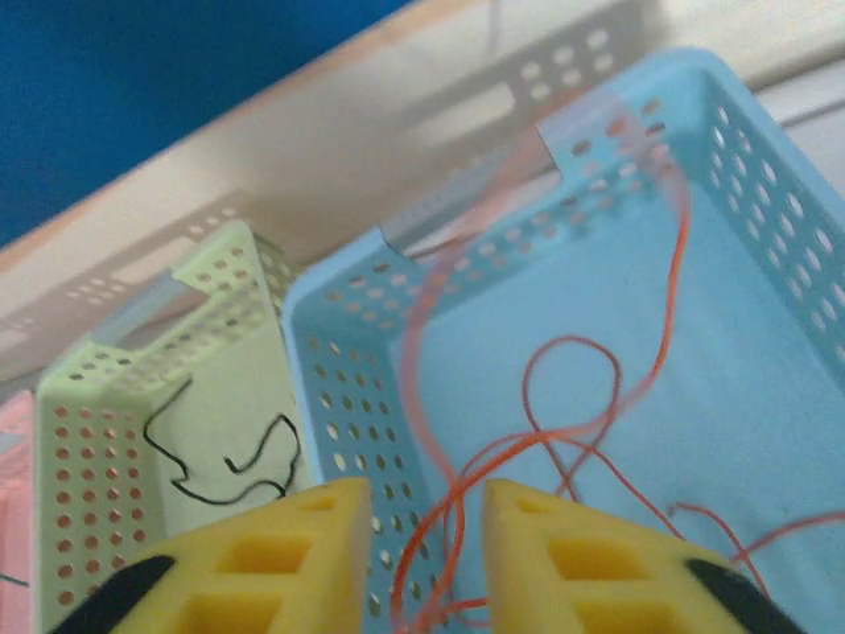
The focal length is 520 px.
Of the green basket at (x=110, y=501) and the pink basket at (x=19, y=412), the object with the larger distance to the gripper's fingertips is the pink basket.
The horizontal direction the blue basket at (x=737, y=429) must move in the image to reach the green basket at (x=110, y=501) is left.
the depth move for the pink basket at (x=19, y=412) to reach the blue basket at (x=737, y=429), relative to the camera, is closer
